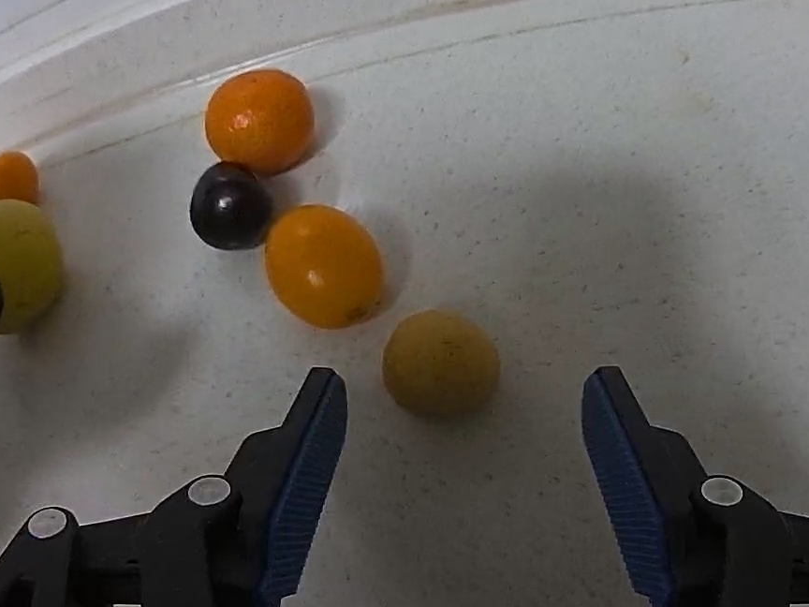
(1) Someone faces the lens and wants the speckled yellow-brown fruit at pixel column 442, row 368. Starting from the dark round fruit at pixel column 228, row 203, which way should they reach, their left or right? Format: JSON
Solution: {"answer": "left"}
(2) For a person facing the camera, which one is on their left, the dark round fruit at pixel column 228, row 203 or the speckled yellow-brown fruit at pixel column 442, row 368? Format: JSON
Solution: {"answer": "the speckled yellow-brown fruit"}
